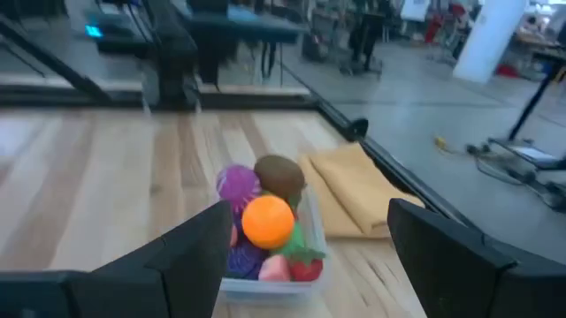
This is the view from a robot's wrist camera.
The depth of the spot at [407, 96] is 4.3 meters.
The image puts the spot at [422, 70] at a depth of 5.5 meters.
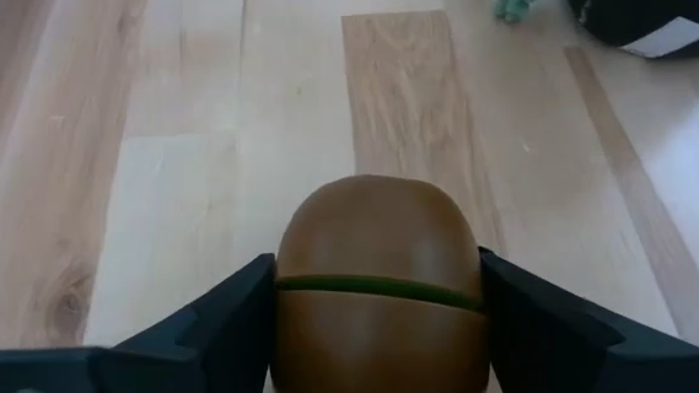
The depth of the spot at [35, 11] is 0.2 meters.
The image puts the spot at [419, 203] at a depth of 0.1 meters.
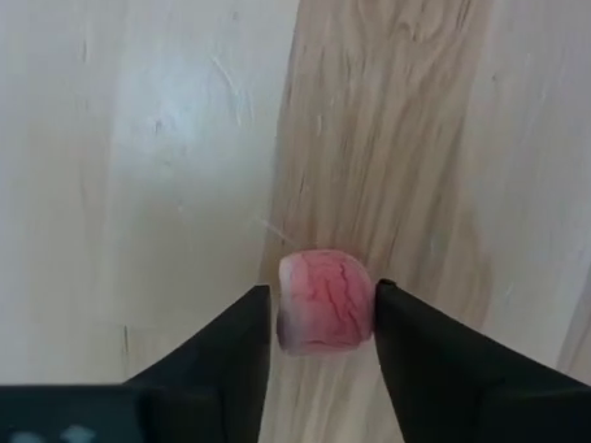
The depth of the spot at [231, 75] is 0.1 meters.
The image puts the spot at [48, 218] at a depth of 0.1 meters.
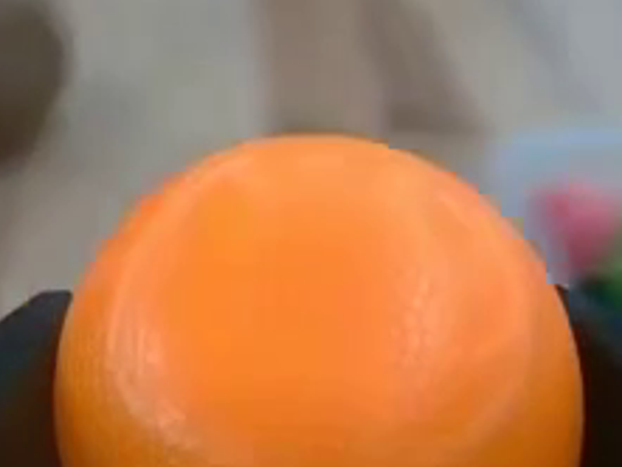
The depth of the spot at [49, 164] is 0.3 meters.
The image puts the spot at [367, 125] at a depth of 0.3 meters.
